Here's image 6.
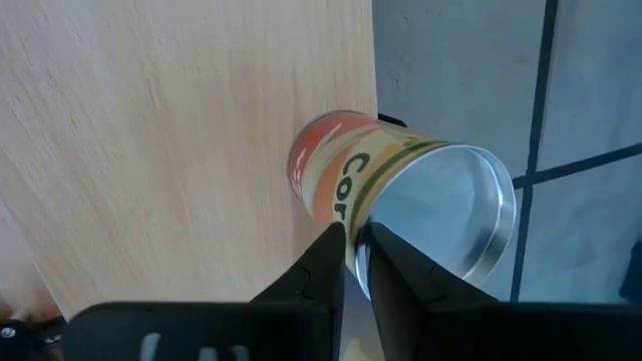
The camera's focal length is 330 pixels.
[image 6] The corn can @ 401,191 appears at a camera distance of 12 cm.
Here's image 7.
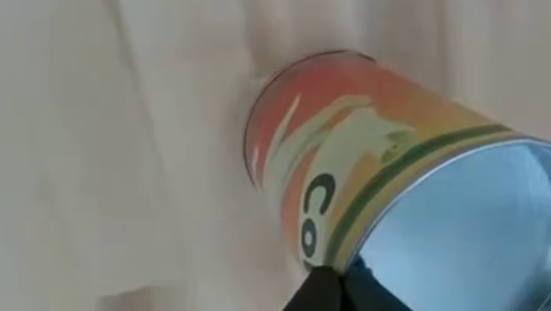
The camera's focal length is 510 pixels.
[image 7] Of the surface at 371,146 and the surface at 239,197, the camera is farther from the surface at 239,197.
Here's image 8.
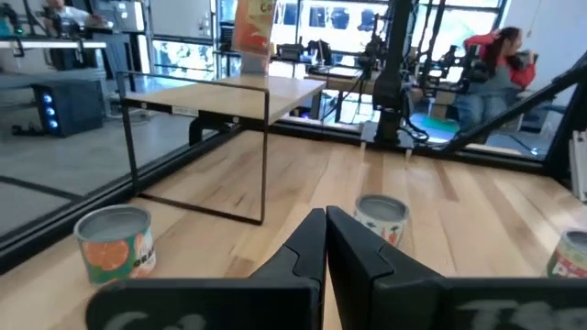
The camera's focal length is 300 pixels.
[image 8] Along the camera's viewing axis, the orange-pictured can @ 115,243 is 28 cm out.
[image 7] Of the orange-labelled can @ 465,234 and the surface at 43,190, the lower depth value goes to the orange-labelled can @ 465,234.
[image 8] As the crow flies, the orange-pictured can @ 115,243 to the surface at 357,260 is 28 cm.
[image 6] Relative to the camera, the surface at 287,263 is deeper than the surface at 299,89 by 3 cm.
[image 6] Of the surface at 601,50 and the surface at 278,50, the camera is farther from the surface at 601,50.
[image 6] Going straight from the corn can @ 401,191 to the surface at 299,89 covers 8 cm.
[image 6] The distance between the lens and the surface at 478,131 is 130 cm.
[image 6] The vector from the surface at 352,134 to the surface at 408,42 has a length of 105 cm.
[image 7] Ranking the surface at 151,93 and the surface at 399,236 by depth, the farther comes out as the surface at 151,93.
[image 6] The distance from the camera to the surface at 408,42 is 105 cm.
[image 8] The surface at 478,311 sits 4 cm from the camera.
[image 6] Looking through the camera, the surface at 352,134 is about 14 cm away.
